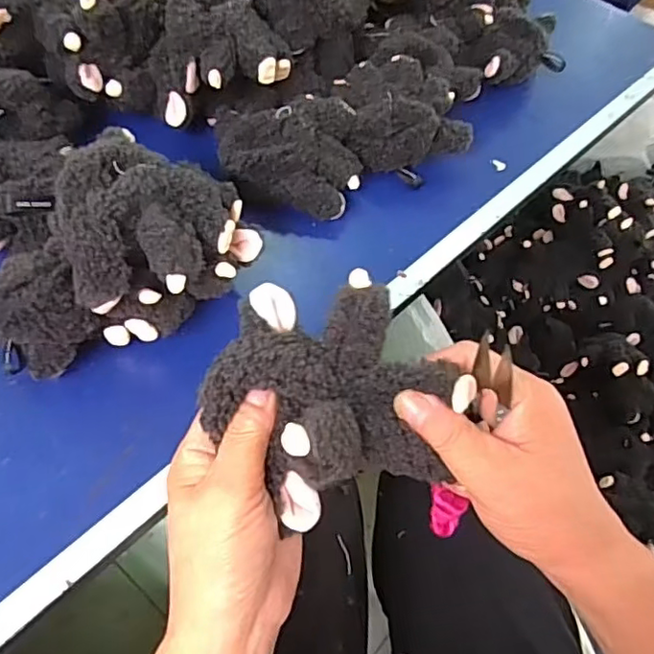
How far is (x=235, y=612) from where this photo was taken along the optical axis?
270 mm

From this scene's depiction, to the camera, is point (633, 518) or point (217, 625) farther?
point (633, 518)

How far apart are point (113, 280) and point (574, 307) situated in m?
0.843

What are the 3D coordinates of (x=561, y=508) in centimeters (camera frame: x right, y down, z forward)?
(10.9, 8.5, 28.0)

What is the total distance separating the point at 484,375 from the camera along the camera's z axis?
29.6 cm

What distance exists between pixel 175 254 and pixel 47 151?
6.72 inches

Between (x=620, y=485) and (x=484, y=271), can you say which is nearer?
(x=620, y=485)

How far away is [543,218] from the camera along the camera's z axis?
3.524 ft

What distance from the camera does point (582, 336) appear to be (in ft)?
3.304

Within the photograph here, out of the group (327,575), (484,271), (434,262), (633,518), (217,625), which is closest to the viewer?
(217,625)

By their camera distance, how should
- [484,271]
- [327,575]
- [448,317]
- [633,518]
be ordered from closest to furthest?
[327,575] → [633,518] → [448,317] → [484,271]

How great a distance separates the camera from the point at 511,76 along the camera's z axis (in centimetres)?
61.1

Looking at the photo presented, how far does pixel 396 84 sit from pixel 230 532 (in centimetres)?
40.4

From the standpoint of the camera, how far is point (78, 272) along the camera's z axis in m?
0.370

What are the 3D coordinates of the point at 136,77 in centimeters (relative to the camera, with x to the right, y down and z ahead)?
(-16.7, -21.9, 52.7)

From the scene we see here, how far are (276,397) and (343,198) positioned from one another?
0.853 ft

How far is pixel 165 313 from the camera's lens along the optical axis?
41.0 cm

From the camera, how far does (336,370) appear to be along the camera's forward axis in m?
0.295

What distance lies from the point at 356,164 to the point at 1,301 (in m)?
0.295

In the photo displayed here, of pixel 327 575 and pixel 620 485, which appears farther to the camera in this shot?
pixel 620 485

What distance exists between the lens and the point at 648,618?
286mm

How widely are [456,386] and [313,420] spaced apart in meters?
0.075

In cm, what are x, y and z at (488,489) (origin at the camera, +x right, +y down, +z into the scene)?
(7.6, 7.7, 28.3)
